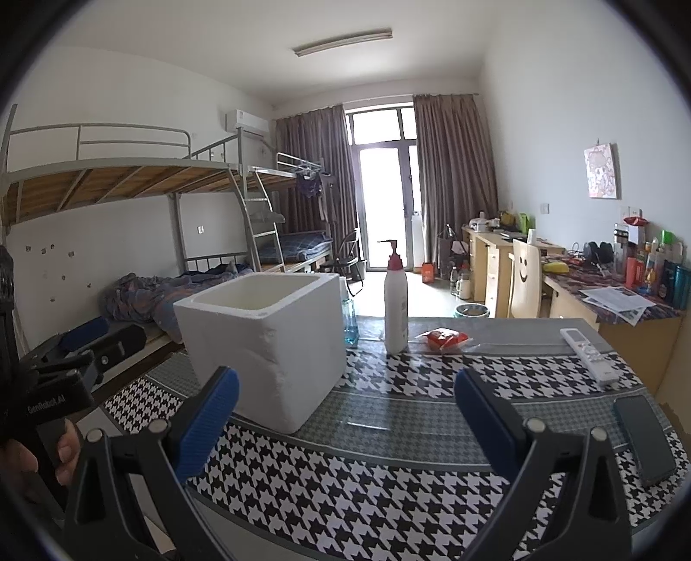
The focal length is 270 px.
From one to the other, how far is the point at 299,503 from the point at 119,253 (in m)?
2.536

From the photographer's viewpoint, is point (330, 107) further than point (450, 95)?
Yes

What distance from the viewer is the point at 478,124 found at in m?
2.898

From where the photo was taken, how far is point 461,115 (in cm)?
293.6

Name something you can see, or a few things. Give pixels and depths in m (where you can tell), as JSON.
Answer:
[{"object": "white remote control", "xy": [588, 356]}, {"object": "table", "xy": [389, 466], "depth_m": 0.236}, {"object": "white pump bottle", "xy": [396, 311], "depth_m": 0.437}, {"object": "dark phone", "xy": [646, 440]}, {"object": "red soft packet", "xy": [445, 339], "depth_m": 0.443}, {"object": "small clear blue-tinted bottle", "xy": [350, 326]}]

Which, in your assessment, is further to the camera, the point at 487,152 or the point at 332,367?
the point at 487,152

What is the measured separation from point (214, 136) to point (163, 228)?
4.791 feet

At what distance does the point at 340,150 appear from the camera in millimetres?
3616

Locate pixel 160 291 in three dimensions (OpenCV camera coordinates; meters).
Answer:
(-1.207, -0.019, 1.417)

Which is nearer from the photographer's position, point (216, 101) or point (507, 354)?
point (507, 354)

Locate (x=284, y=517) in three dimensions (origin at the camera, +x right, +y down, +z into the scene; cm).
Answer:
(-5.8, 21.0, 17.9)

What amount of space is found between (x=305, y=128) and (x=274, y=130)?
0.577m

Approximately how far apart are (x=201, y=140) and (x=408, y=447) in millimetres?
3542

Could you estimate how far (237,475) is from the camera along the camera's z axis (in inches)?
8.89

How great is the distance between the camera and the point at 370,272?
4.204 metres

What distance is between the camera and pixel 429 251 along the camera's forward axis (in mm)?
3689

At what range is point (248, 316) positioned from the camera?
24.5 centimetres

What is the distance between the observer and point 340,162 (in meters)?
3.665
